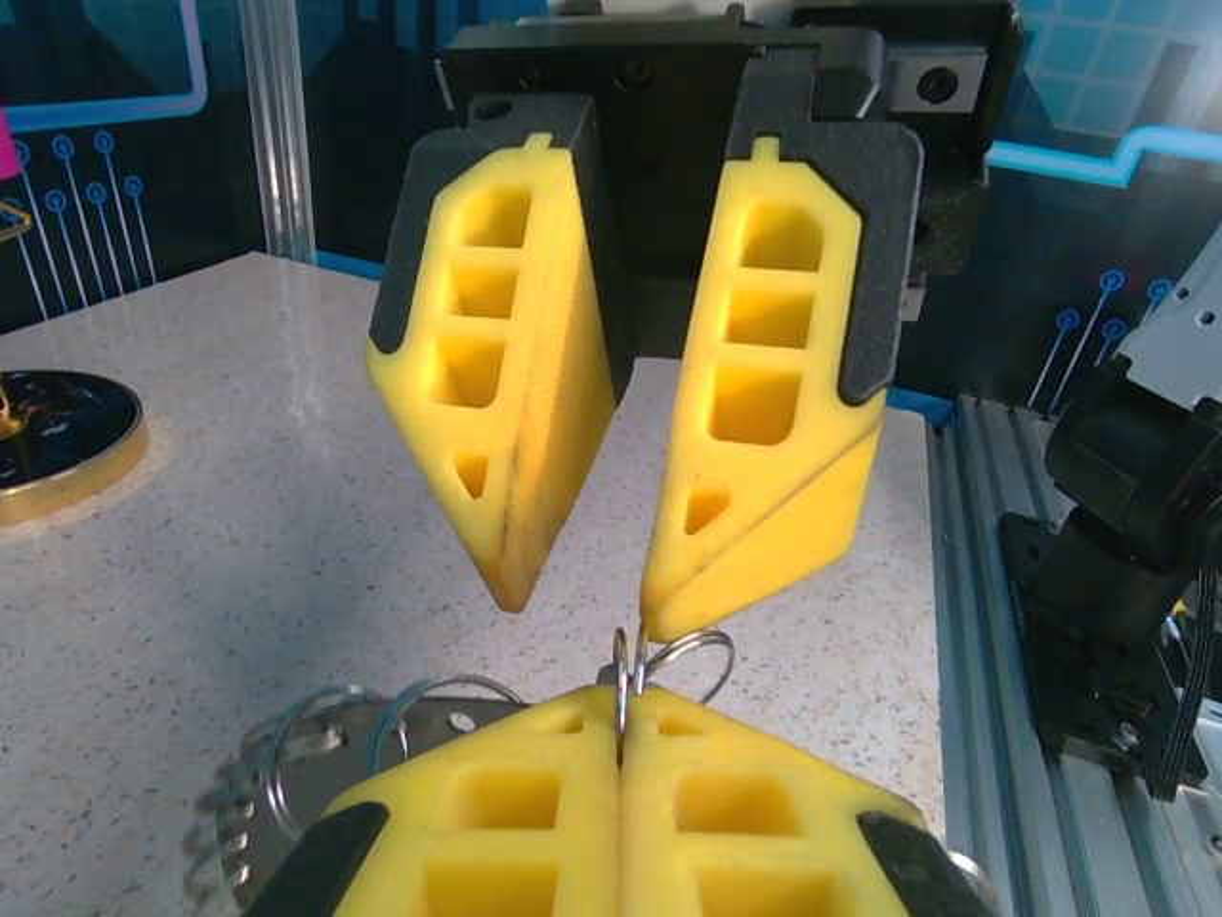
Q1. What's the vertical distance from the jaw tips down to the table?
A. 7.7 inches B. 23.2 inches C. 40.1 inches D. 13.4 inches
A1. A. 7.7 inches

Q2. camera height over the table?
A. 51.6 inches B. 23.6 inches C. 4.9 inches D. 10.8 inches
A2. D. 10.8 inches

